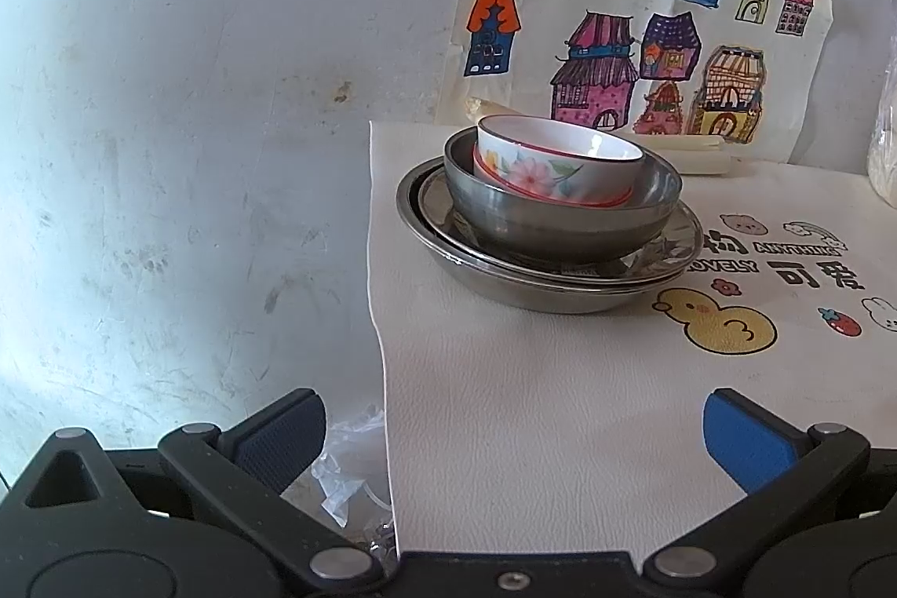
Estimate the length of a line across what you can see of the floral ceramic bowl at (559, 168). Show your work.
True size ≈ 7.9 cm
Edges: (476, 145), (634, 177)
Size in pixels = √((634 − 476)² + (177 − 145)²) = 161 px
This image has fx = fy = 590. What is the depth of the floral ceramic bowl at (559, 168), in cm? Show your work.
Distance from the camera = focal length × true size / size in pixels = 590 × 7.9 / 161 = 29.0 cm
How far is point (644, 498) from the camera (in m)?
0.193
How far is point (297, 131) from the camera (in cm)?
46.6
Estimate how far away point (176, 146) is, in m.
0.446
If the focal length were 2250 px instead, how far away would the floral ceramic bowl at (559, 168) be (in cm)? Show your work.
Distance from the camera = focal length × true size / size in pixels = 2250 × 7.9 / 161 = 110.4 cm
